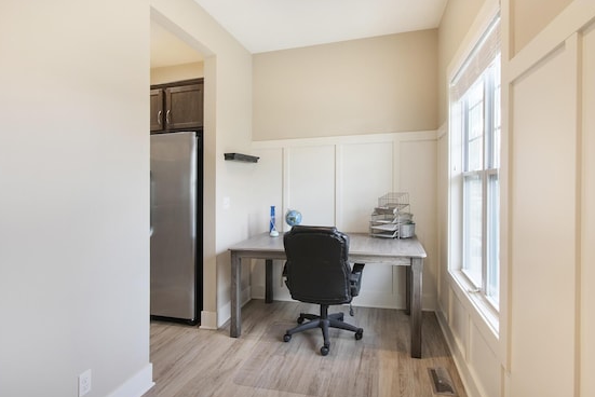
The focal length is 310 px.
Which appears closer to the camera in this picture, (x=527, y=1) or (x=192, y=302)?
(x=527, y=1)

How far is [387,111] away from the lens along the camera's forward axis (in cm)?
327

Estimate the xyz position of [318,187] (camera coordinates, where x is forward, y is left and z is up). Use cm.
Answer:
(347, -23, 13)

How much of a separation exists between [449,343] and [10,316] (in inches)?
108

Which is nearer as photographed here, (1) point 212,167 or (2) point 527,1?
(2) point 527,1

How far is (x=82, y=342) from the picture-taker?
5.15 ft

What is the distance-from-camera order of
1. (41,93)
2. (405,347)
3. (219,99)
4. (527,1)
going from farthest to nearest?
(219,99)
(405,347)
(41,93)
(527,1)

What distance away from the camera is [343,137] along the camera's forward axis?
3.37 metres

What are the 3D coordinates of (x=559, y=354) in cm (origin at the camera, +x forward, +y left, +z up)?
(94, -79, -47)

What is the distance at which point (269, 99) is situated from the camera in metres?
3.59

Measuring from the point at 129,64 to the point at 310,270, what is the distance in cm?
185

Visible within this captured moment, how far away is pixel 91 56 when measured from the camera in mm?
1588

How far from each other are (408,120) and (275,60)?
1.66 m

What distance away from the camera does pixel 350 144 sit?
3353 mm

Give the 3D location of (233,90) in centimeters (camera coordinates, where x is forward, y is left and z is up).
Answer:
(318, 67, 114)

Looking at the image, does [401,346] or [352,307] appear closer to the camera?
[401,346]

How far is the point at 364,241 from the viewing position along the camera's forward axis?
288 cm

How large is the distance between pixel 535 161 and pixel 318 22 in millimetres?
2490

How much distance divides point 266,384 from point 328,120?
2.59 meters

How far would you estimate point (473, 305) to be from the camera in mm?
1783

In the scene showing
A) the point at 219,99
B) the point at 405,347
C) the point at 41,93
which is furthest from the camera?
the point at 219,99

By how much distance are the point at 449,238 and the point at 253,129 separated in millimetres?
2401

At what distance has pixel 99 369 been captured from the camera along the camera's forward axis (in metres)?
1.67
